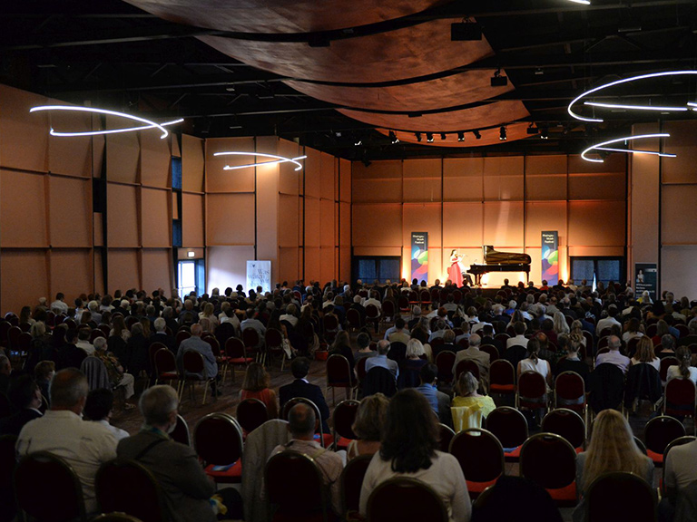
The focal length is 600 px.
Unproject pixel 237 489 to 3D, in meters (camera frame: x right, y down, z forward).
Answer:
(-0.81, 1.67, 4.39)

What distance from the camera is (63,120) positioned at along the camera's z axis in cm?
1559

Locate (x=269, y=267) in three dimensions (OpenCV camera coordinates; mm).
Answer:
(-2815, 244, 21609)

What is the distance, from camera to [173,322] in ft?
37.6

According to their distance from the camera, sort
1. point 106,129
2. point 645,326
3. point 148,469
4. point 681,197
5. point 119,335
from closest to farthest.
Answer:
point 148,469 → point 119,335 → point 645,326 → point 106,129 → point 681,197

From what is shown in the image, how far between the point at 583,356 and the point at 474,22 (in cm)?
569

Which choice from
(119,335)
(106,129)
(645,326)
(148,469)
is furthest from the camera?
(106,129)

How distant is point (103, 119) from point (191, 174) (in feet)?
16.4

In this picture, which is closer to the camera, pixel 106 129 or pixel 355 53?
pixel 355 53

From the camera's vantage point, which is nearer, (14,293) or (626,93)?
(14,293)

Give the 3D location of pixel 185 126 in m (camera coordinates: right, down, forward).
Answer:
(-5.89, -4.87, 21.78)

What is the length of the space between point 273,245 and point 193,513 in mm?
18946

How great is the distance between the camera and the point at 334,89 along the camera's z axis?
47.6 feet

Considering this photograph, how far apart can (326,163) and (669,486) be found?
2426cm

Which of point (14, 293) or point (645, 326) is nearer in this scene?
point (645, 326)

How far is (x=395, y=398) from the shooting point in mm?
3188

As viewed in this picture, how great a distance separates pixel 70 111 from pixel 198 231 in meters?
7.03

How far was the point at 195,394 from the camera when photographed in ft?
33.9

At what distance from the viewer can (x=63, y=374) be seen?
382 centimetres

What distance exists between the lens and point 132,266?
18375 millimetres

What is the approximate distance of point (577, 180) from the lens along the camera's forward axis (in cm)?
2733

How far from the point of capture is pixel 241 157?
878 inches

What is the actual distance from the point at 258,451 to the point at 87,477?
116cm
